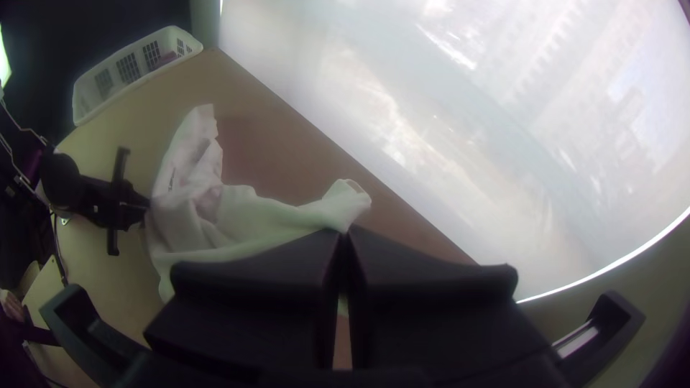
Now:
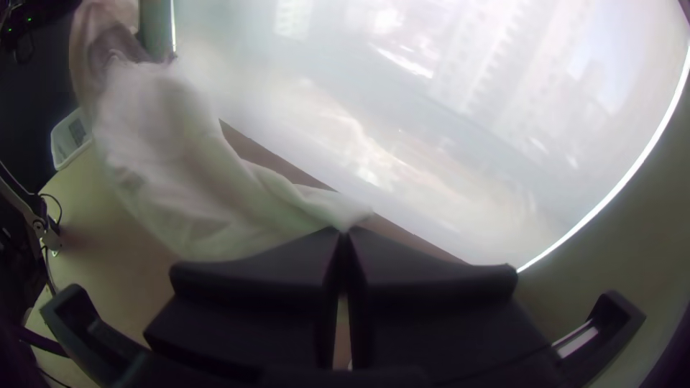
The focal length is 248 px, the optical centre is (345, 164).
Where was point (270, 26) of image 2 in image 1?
out of view
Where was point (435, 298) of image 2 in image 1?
on the gripper
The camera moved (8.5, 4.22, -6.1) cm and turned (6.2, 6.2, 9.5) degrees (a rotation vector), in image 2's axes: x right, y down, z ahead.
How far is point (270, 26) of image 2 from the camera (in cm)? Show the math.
Same point in image 1: out of view, so can't triangulate
Depth ≈ 65.4 cm
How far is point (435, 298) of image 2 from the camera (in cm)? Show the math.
Same point in image 1: it moves with the camera, so can't triangulate
Depth ≈ 3.6 cm
